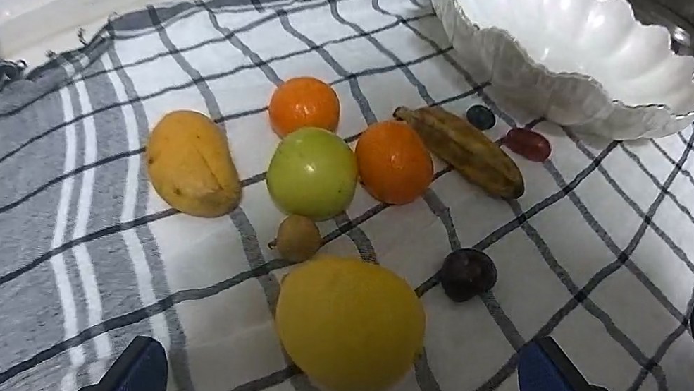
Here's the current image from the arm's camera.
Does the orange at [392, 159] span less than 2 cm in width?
No
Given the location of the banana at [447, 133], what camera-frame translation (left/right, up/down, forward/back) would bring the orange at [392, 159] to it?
Right by 3.9 cm; up by 2.2 cm; forward by 3.7 cm
